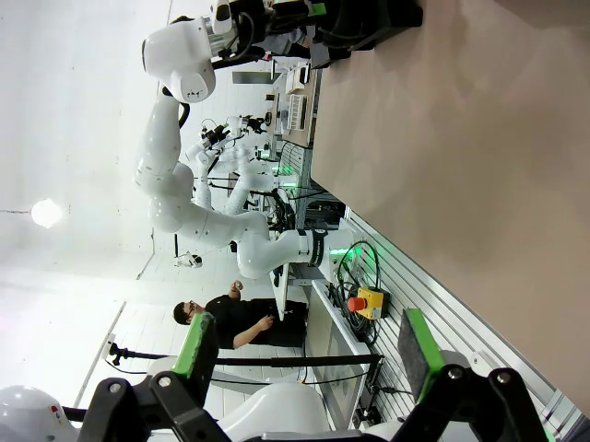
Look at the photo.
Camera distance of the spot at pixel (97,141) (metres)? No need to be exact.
4.35 metres
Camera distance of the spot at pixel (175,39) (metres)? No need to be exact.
0.49 metres
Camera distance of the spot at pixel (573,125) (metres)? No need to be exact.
0.22 metres
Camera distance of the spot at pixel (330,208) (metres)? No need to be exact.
2.56 metres
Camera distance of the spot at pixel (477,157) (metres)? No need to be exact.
0.37 metres
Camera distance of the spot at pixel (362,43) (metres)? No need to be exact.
0.61 metres
